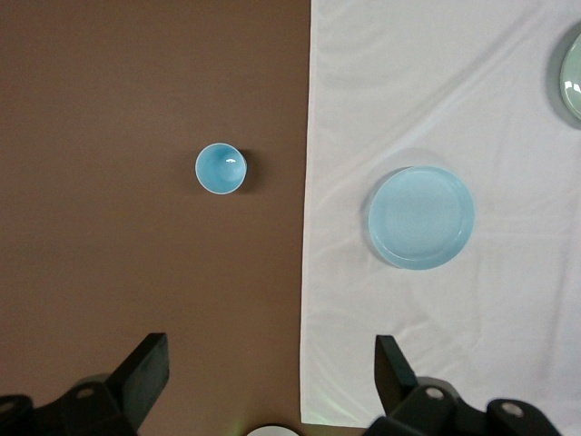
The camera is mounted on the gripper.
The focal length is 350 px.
Is the arm more likely to bump nearby things while moving the blue plate seen at [422, 209] than while moving the blue cup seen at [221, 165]? Answer: Yes.
For someone standing in front of the camera and facing it, is the blue plate seen at [422, 209] to their left or right? Answer: Left.
If someone subtracted the length of the blue cup from the length of the blue plate seen at [422, 209] and got a negative number, did they make an error? Answer: Yes.
